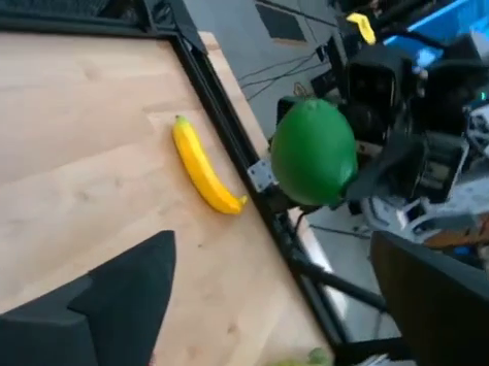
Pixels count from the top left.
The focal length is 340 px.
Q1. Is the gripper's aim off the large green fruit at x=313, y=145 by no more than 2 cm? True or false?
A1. false

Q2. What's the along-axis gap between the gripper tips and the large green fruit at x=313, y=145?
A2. 13.6 cm

